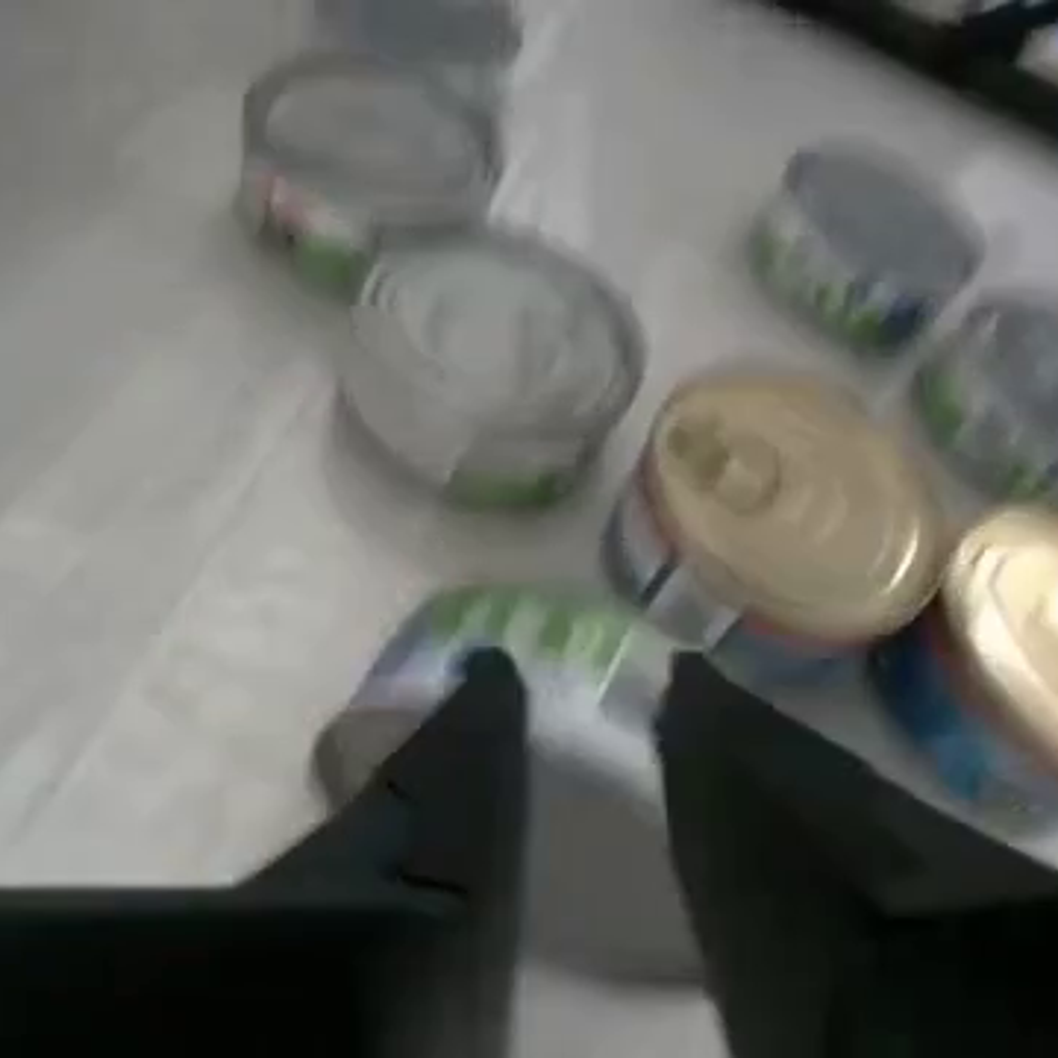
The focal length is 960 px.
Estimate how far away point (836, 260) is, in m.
0.36
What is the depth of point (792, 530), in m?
0.25
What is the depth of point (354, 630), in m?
0.24
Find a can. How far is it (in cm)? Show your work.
Pixel: (495, 357)
Edges: (365, 288), (605, 437)
Span in pixels = √((605 - 365)² + (437 - 288)²) = 282 px
Actual span ≈ 8.0 cm
Depth = focal length · actual span / span in pixels = 960 · 8.0 / 282 = 27.2 cm
